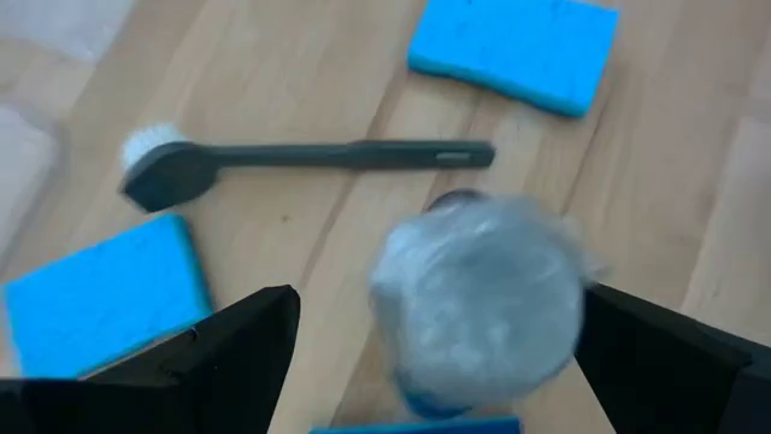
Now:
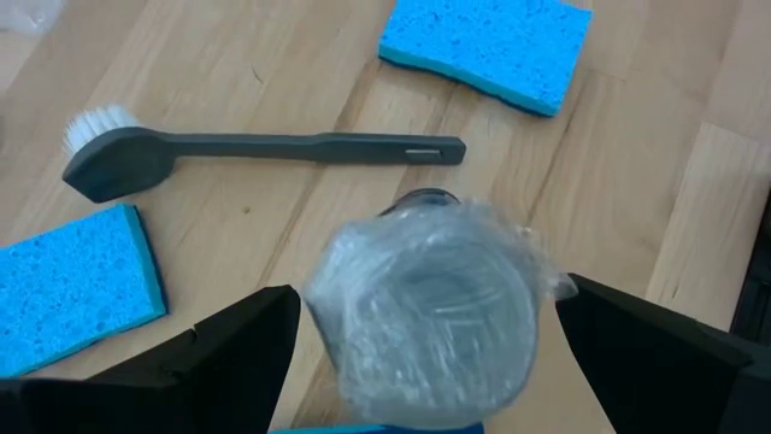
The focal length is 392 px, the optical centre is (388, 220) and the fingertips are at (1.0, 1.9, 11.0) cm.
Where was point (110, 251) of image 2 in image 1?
[160, 258]
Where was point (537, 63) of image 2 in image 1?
[564, 65]
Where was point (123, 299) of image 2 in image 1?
[173, 304]
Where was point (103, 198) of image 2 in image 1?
[153, 208]
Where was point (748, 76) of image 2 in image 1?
out of view
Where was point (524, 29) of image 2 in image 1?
[551, 32]
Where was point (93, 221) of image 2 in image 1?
[144, 230]
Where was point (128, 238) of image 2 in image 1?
[176, 246]
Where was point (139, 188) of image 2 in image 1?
[185, 199]
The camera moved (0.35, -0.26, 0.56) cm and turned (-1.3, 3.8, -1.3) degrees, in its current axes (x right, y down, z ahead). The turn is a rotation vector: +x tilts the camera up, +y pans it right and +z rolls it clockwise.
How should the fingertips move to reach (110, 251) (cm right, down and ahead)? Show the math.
Match in image 1: (160, 258)
Lens distortion: small, but the shift is too small to rely on once the turn is undone
Estimated depth ≈ 19.5 cm
Right of the camera ≈ -14.0 cm
Down from the camera ≈ 1.5 cm
Offset = (right, down, depth) - fingertips = (-14.0, 1.5, 19.5) - (1.0, 1.9, 11.0) = (-15.0, -0.4, 8.5) cm
Between the fingers? no
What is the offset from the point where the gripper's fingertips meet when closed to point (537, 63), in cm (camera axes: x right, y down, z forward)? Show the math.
Match in image 1: (564, 65)
Lens distortion: small
Without the rotation = (564, 65) rotated by (1.3, -3.8, 1.3) degrees = (539, 63)
Disparity in x = 539 - 537 = 2 px, too small to triangulate
Estimated depth ≈ 20.9 cm
Right of the camera = (x - centre x) × depth / focal length = (537 - 388) × 20.9 / 392 = 7.9 cm
Down from the camera = (y - centre y) × depth / focal length = (63 - 220) × 20.9 / 392 = -8.4 cm
Offset = (right, down, depth) - fingertips = (7.9, -8.4, 20.9) - (1.0, 1.9, 11.0) = (6.9, -10.3, 9.9) cm
Between the fingers? no
